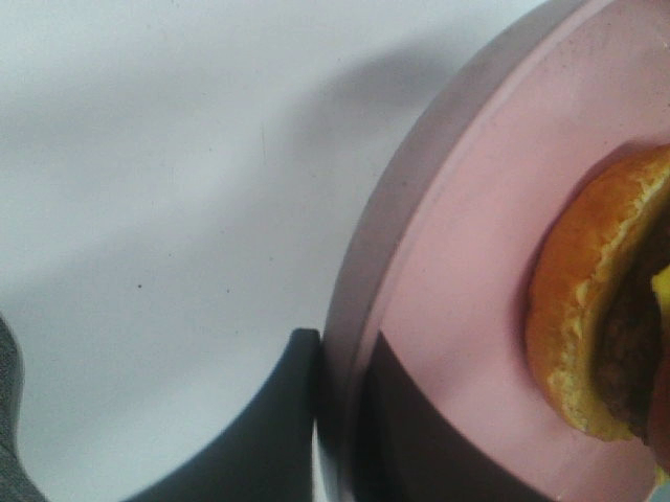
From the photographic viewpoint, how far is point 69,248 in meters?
0.185

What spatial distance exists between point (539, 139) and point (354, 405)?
0.267 feet

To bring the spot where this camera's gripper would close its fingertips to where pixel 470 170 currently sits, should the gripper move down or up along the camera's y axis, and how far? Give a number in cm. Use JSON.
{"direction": "up", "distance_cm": 4.5}

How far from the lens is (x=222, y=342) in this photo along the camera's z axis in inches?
9.11

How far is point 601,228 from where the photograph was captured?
13.8cm

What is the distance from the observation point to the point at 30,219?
176 mm

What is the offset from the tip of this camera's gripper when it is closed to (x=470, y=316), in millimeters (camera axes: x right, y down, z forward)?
(36, -9, 19)

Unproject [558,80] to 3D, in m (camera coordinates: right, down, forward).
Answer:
(0.052, -0.036, 0.123)

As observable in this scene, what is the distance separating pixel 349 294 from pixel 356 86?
5.95 inches

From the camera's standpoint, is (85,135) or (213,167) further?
(213,167)

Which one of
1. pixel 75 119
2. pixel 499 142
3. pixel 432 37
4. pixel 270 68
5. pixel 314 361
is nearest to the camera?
pixel 314 361

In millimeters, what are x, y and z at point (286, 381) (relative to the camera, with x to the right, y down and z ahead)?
(-9, 26, 91)

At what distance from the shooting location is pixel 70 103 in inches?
6.81

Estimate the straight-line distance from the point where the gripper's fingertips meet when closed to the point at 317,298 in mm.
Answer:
134

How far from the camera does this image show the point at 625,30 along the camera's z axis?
123mm

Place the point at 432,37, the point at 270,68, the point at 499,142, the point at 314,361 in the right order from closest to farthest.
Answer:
the point at 314,361 < the point at 499,142 < the point at 270,68 < the point at 432,37

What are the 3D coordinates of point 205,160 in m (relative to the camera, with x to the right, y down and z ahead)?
(-0.050, -0.028, 0.203)

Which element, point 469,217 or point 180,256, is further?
point 180,256

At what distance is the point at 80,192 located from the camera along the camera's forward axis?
0.182 metres

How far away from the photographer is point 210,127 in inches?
7.86

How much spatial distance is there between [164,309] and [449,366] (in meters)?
0.124

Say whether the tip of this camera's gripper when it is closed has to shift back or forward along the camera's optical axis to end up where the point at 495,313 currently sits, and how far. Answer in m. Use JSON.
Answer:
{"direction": "forward", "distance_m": 0.024}

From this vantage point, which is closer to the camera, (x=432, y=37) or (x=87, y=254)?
(x=87, y=254)

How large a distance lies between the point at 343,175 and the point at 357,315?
15.2 centimetres

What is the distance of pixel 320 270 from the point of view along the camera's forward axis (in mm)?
250

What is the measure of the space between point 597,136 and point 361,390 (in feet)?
0.315
